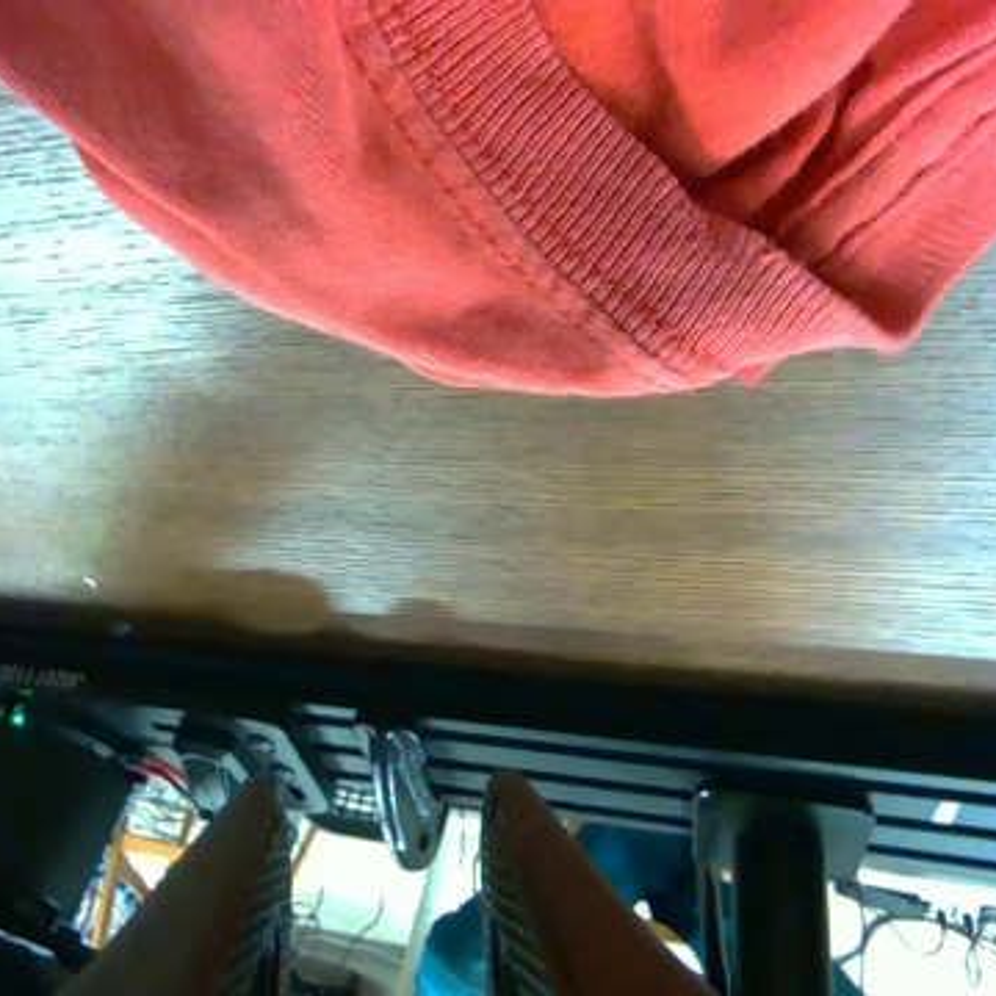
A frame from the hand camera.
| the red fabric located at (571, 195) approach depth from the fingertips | 4.6 cm |
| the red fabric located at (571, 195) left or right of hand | Right |
